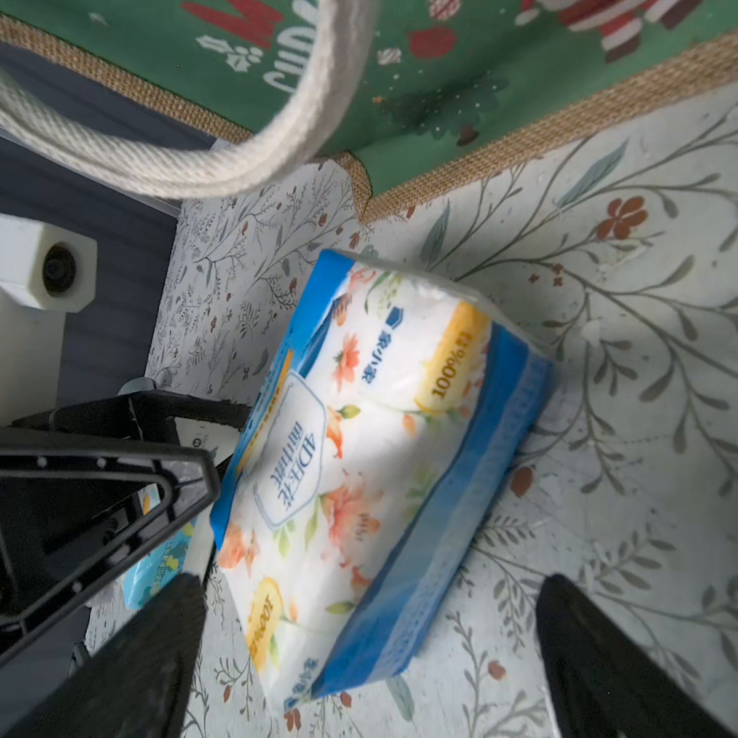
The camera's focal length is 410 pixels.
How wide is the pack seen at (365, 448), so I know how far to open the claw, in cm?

roughly 9.4cm

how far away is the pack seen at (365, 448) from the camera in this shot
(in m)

roughly 0.119m

